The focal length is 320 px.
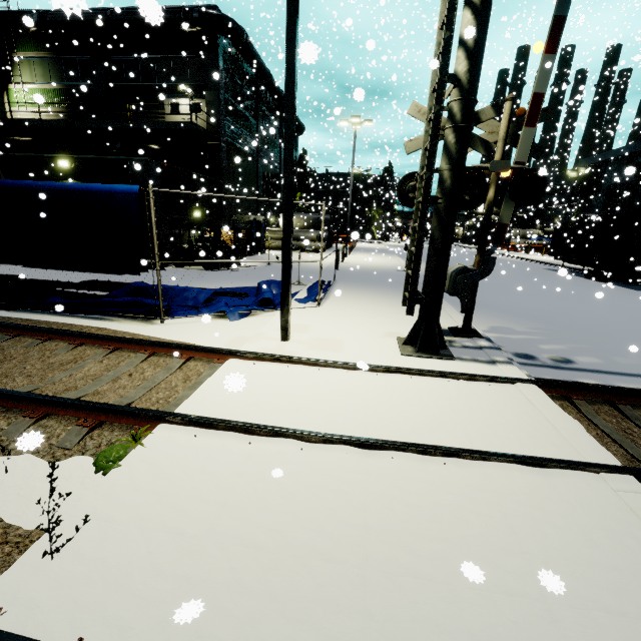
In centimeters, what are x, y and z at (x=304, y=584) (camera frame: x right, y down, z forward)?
(-11, 185, 225)

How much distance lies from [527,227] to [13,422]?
8116cm

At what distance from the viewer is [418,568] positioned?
2.40 m

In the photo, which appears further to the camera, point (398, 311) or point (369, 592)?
point (398, 311)

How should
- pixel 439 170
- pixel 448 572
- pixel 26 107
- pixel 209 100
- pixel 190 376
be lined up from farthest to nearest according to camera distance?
pixel 26 107
pixel 209 100
pixel 439 170
pixel 190 376
pixel 448 572

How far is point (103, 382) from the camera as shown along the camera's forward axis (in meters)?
4.97

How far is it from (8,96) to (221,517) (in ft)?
113

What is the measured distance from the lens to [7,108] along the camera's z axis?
23.1m

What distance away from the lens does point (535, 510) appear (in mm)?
2979

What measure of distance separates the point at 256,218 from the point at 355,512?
25370mm

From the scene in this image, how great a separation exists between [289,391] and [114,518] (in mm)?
2561

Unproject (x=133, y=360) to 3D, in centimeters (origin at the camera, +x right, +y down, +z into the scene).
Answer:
(-333, 70, 571)

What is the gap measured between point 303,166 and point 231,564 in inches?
2679

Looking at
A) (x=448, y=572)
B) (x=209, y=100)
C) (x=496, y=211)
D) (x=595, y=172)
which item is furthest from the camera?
(x=496, y=211)

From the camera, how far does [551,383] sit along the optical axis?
5.38 meters

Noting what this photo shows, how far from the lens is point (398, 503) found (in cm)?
296

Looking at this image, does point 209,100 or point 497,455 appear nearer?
point 497,455

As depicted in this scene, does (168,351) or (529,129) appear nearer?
(168,351)

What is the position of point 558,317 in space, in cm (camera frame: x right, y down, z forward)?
(842, -9, 1134)

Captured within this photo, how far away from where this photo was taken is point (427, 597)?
2215 mm

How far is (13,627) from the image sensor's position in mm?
1932

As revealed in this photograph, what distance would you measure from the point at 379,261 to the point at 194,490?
74.2ft

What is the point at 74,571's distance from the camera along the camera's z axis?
2.26 metres
